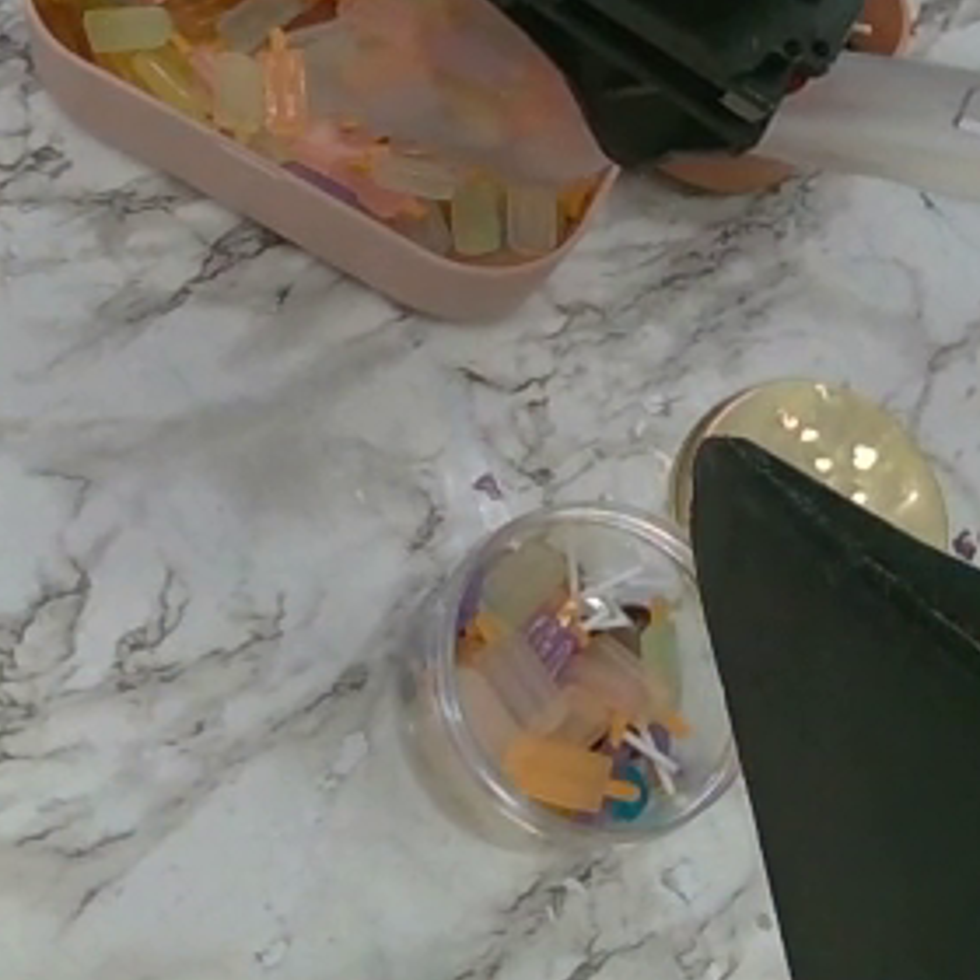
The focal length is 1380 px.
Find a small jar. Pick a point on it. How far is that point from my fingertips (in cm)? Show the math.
Where the fingertips would meet: at (281, 467), depth: about 14.9 cm
Small jar: at (554, 680), depth: about 35.9 cm
Ahead = object depth - fingertip depth = 35.9 - 14.9 = 21.0 cm
Right of the fingertips: about 6.2 cm
Down from the fingertips: about 8.2 cm
Straight-line distance = sqrt(ahead^2 + right^2 + down^2) = sqrt(21.0^2 + 6.2^2 + 8.2^2) = 23.4 cm
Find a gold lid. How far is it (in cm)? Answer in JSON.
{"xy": [827, 432], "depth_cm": 42.4}
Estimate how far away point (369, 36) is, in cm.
45.1
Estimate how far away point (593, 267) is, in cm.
44.8
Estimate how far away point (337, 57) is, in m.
0.450
